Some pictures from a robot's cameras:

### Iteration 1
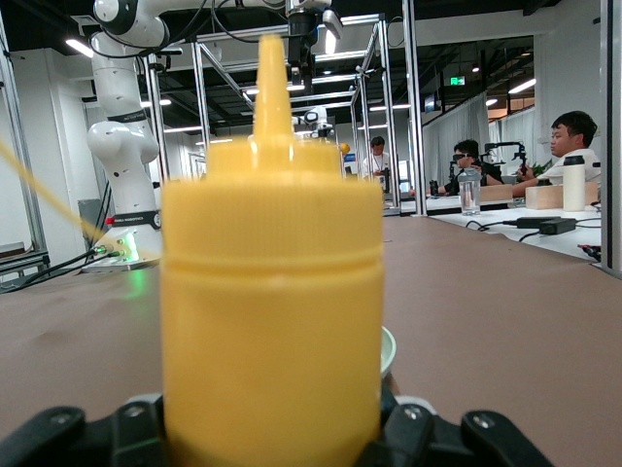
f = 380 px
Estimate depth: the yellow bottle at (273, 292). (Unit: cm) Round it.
8


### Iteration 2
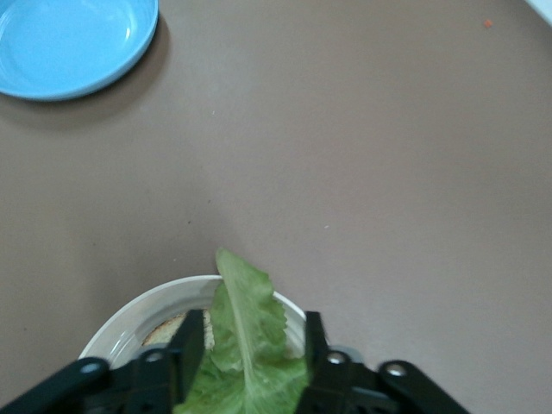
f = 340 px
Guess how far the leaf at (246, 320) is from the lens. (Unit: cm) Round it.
23

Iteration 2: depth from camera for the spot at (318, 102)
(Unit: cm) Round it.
33

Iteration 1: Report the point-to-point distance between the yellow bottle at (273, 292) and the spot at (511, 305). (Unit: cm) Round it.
47

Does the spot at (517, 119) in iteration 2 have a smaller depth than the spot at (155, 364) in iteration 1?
yes

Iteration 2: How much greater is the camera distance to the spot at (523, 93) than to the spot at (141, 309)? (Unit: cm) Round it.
9

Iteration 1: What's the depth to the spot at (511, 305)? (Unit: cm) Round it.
47

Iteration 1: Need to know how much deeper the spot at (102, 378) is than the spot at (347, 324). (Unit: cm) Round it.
28

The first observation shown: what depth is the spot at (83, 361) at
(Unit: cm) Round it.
42

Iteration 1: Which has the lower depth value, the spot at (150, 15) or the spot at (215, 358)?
spot at (215, 358)

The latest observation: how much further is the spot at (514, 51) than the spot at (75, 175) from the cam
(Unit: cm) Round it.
5

